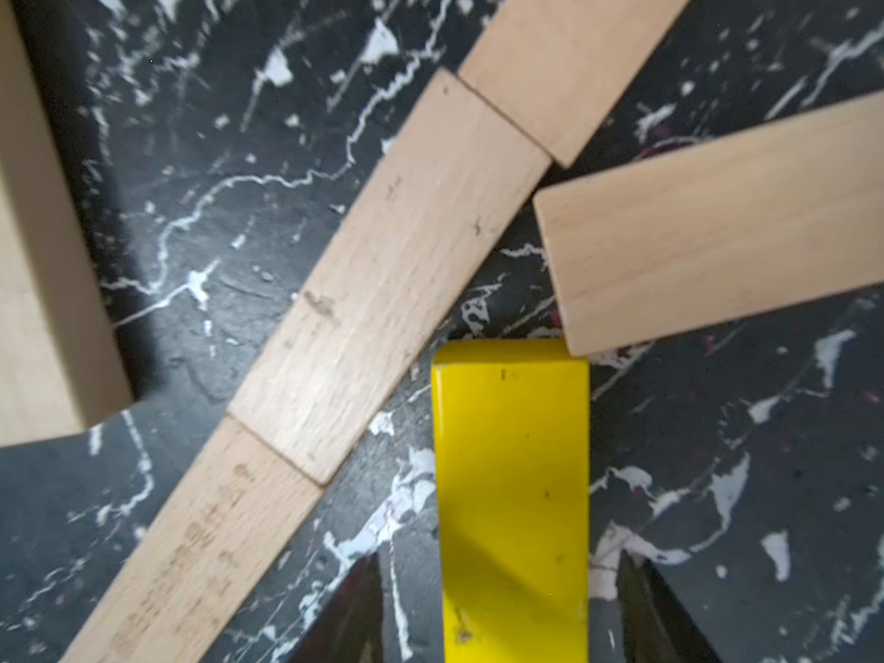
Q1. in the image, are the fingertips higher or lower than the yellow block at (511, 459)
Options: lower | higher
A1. lower

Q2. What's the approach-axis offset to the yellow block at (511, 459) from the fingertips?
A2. 0.3 inches.

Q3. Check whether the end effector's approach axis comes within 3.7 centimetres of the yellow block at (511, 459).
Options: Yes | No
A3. Yes

